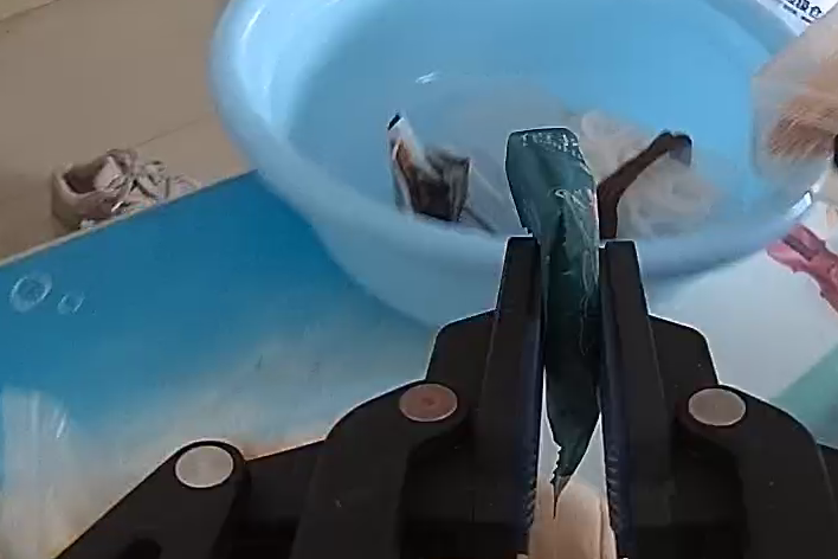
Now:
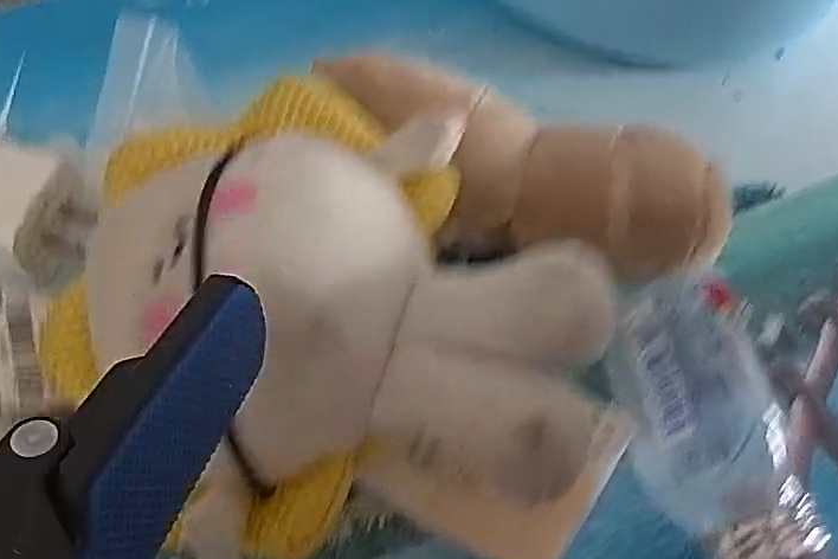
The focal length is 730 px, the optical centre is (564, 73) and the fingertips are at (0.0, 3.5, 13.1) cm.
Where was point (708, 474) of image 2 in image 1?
out of view
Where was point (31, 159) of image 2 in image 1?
out of view
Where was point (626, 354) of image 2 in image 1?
out of view
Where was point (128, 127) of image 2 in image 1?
[38, 494]
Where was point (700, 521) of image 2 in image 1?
out of view
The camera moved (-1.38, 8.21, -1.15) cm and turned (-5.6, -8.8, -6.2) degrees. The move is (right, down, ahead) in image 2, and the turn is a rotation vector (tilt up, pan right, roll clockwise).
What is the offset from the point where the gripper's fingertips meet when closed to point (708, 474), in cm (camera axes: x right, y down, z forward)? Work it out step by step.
In image 1: out of view, so can't triangulate
Estimated depth ≈ 14.5 cm
Right of the camera ≈ 3.2 cm
Down from the camera ≈ 9.1 cm
Offset = (right, down, depth) - fingertips = (3.2, 9.1, 14.5) - (0.0, 3.5, 13.1) = (3.2, 5.6, 1.4) cm
Between the fingers? no
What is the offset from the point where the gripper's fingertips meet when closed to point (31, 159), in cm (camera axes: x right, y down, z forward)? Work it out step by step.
In image 1: out of view, so can't triangulate
Estimated depth ≈ 17.9 cm
Right of the camera ≈ -16.4 cm
Down from the camera ≈ 2.6 cm
Offset = (right, down, depth) - fingertips = (-16.4, 2.6, 17.9) - (0.0, 3.5, 13.1) = (-16.4, -0.9, 4.8) cm
Between the fingers? no
